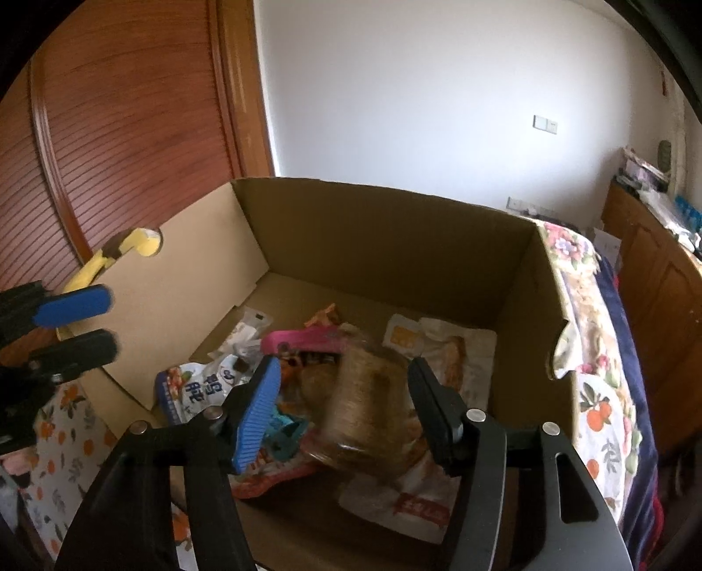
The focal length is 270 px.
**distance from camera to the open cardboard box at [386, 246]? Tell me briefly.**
23.8 cm.

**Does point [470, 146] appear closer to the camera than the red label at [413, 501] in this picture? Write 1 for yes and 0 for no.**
0

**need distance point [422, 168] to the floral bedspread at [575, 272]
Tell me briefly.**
Around 126.0 cm, point to point.

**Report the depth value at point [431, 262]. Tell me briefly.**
Its depth is about 22.7 cm.

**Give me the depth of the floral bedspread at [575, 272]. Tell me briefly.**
Roughly 67.6 cm.

